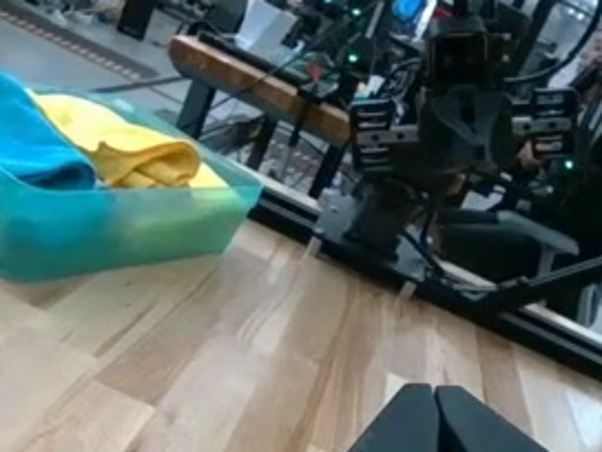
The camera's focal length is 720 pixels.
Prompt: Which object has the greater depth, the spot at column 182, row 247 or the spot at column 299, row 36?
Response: Given the spot at column 182, row 247 and the spot at column 299, row 36, the farther one from the lens is the spot at column 299, row 36.

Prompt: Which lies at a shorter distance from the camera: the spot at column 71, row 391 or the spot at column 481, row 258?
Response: For the spot at column 71, row 391 versus the spot at column 481, row 258, closer to the camera is the spot at column 71, row 391.

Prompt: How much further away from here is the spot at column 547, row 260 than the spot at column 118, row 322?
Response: The spot at column 547, row 260 is farther from the camera than the spot at column 118, row 322 by 261 millimetres.

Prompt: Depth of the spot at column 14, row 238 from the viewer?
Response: The estimated depth of the spot at column 14, row 238 from the camera is 457 millimetres.

